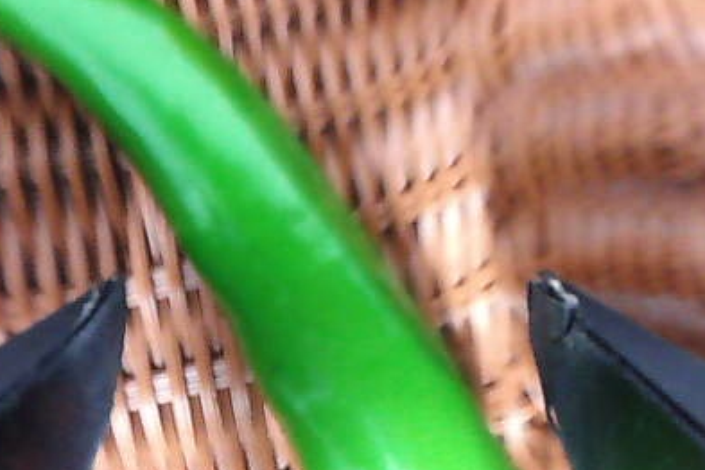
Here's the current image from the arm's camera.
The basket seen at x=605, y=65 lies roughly 0.060 meters from the fingertips.
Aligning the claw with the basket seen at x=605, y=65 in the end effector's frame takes 0.043 meters right and 0.036 meters up.
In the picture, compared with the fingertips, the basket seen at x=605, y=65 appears higher.
